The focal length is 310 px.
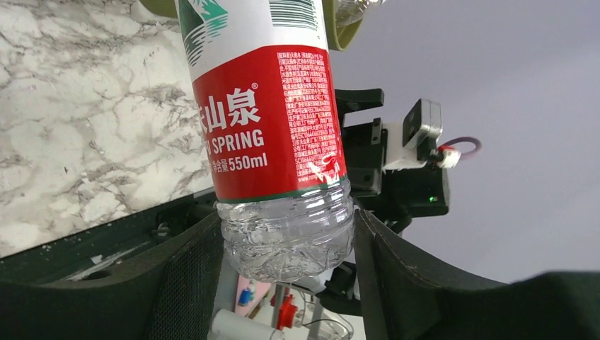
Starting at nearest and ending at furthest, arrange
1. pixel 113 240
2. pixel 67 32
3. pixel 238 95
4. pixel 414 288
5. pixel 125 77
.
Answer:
pixel 414 288, pixel 238 95, pixel 67 32, pixel 125 77, pixel 113 240

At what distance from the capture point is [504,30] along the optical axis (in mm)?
689

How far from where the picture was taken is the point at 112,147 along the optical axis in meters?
0.453

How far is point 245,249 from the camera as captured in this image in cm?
11.8

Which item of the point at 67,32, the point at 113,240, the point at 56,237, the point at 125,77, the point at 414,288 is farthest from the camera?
the point at 113,240

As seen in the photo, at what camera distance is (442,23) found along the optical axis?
727 millimetres

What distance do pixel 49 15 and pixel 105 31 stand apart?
68 mm

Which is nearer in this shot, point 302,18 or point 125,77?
point 302,18

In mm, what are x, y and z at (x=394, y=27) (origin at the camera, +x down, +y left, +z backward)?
(-367, -229, -762)

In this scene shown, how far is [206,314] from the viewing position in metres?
0.114

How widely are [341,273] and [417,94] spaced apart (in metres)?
0.477

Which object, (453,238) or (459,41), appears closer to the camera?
(459,41)

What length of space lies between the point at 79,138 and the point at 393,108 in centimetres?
66.9

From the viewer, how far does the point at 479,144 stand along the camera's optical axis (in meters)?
0.739

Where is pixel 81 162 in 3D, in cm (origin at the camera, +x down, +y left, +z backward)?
(-1.6, 30.2, -41.3)

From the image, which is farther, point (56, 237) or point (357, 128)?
point (56, 237)

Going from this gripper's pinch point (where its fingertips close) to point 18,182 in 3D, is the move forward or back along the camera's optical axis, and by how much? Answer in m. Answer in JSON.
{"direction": "forward", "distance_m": 0.199}

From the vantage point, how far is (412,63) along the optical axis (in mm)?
761

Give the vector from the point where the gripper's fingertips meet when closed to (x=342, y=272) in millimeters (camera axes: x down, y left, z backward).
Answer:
(181, -89, -474)

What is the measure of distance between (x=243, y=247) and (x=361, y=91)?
28.3 cm

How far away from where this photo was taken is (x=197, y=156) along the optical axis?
0.657 metres

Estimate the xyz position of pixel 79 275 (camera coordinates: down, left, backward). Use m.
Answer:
(0.149, 0.326, -0.443)

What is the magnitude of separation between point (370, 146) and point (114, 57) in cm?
37.3

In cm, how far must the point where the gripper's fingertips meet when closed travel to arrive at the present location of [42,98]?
37.3

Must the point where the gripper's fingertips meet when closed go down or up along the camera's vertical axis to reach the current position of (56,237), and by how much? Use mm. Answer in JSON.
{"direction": "down", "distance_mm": 66}

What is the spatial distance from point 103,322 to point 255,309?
4.127ft

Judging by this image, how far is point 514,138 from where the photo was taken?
0.713m
